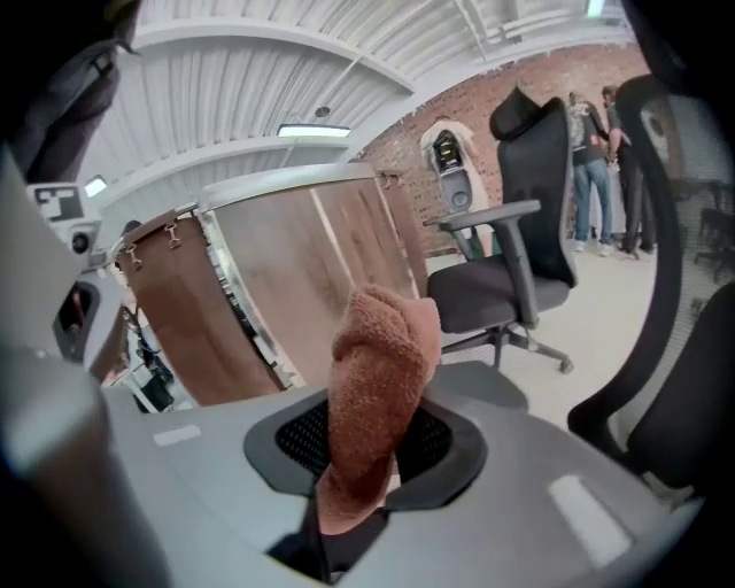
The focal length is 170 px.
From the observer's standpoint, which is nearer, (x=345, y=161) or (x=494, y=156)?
(x=494, y=156)

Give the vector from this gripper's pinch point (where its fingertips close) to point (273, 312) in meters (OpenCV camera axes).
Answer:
(-0.282, -0.005, 0.381)

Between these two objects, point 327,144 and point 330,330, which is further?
point 327,144

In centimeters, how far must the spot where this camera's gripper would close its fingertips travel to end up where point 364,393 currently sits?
3.9

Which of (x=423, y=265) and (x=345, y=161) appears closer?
(x=423, y=265)

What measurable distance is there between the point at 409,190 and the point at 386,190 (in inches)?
91.12

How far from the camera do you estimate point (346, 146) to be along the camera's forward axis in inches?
114.79

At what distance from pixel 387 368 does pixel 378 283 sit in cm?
71.2

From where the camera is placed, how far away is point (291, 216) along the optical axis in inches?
20.39

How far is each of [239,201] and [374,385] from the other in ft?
1.974

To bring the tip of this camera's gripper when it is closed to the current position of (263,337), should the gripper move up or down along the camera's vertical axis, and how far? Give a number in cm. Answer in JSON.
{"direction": "down", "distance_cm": 6.6}

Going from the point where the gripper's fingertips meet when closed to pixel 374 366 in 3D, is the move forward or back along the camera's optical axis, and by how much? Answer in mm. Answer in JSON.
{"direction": "back", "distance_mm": 38}

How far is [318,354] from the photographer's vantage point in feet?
1.923

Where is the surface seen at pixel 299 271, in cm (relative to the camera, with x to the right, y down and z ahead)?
(-22.9, -8.4, 54.4)

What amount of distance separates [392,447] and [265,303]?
1.693 ft

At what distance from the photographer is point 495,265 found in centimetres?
67.4

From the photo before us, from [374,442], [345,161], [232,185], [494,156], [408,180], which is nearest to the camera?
[374,442]

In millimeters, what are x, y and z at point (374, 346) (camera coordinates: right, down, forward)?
(2, 20, 70)

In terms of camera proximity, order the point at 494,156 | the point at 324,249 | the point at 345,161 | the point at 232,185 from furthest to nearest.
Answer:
the point at 345,161, the point at 494,156, the point at 324,249, the point at 232,185

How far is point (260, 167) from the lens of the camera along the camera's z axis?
2427 millimetres

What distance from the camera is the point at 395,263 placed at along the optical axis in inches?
33.21

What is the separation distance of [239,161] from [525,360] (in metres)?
3.952

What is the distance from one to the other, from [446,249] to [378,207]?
2390 mm

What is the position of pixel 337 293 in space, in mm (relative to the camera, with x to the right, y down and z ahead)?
(-119, -14, 642)

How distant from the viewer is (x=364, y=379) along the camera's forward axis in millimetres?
70

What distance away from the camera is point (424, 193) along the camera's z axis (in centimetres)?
251.7

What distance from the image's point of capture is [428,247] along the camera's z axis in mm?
2969
